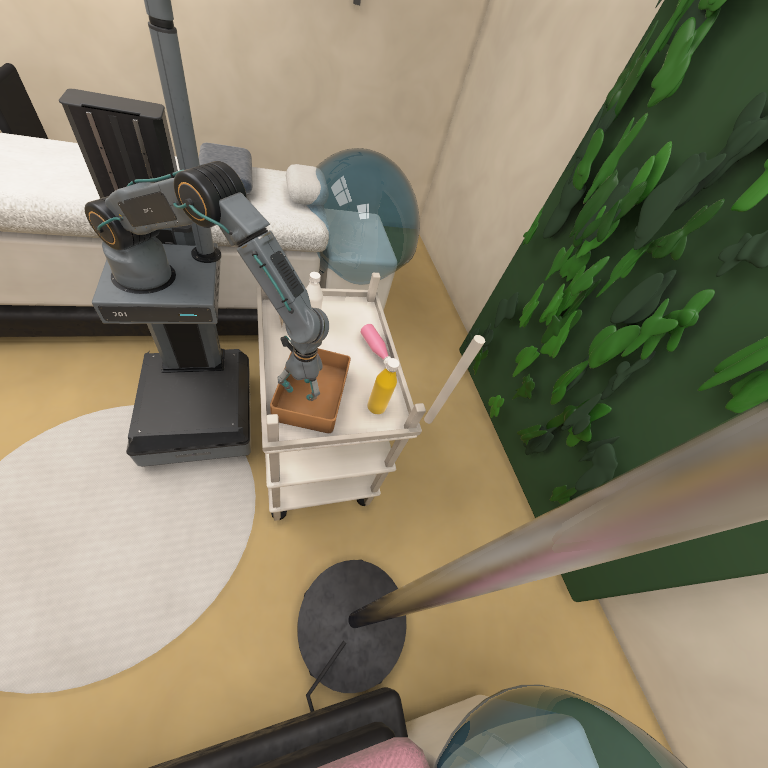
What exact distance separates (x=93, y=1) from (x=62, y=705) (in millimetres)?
3232

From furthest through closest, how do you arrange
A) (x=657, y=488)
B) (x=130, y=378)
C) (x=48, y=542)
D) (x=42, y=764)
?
(x=130, y=378), (x=48, y=542), (x=42, y=764), (x=657, y=488)

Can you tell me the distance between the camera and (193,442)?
1.491 metres

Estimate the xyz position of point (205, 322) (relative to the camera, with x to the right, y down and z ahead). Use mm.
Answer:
(-551, -190, 1072)

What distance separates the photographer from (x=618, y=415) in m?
1.343

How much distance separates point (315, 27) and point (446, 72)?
929 millimetres

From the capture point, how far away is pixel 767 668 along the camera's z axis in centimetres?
111.1

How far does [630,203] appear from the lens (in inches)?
46.28

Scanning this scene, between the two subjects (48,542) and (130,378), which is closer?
(48,542)

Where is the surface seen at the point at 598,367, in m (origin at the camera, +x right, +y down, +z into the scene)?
(0.872, -0.067, 1.414)

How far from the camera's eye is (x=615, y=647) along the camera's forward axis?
158.2cm

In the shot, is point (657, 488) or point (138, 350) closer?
point (657, 488)

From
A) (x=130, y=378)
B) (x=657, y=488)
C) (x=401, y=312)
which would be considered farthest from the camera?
(x=401, y=312)

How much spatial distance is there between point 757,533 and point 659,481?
1185 millimetres

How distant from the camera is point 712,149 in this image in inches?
40.32

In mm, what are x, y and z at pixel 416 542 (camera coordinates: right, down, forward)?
(155, 756, 1658)

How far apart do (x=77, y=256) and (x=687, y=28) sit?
2337 mm

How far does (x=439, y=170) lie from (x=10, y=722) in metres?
3.782

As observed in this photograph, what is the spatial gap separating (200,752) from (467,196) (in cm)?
314.3

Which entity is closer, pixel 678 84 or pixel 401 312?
pixel 678 84

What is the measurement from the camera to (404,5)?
215.6 cm

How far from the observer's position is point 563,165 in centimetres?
175.3

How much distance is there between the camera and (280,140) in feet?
8.476
